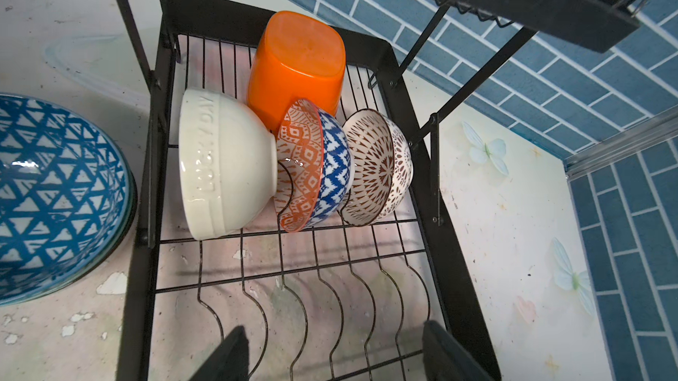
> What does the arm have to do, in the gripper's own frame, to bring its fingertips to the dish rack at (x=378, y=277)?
Right 2.2 in, down 5.1 in, forward 6.3 in.
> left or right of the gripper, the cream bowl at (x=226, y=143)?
Left.
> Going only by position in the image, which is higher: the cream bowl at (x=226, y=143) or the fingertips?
The cream bowl at (x=226, y=143).
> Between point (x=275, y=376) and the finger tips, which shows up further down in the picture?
Point (x=275, y=376).
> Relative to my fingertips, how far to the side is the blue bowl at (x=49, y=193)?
Left 8.0 in.
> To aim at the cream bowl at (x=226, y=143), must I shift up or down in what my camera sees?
Up.
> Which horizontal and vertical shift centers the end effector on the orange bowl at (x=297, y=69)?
Left 1.2 in, up 2.9 in.
